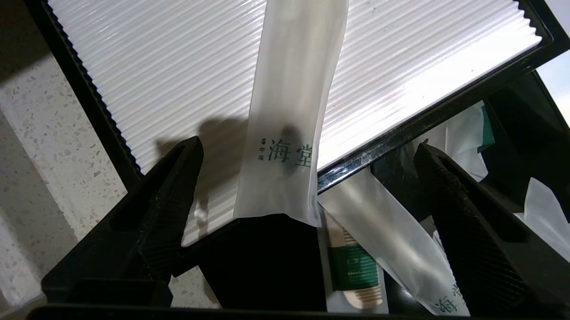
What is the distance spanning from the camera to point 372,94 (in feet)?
0.445

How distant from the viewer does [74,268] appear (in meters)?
0.063

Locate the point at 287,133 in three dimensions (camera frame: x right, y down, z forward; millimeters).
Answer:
(1, -13, 119)

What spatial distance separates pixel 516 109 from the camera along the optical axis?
170mm

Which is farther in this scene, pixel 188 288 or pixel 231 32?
pixel 188 288

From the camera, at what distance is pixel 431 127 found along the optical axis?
0.135m

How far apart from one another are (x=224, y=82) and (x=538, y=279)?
0.433 feet

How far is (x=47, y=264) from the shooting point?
0.570 ft

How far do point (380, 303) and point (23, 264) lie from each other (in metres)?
0.214

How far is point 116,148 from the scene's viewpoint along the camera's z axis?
136 mm

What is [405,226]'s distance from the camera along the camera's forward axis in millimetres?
175

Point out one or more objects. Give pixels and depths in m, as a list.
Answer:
- comb packet (356,270): 0.181 m

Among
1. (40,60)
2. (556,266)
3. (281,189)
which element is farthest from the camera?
(40,60)

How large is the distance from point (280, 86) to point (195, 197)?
0.065 metres

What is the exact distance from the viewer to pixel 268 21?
133mm

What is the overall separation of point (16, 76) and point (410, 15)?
267mm

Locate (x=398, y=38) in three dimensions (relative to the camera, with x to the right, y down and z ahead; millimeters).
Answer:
(55, -60, 137)

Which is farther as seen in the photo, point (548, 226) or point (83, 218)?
point (83, 218)
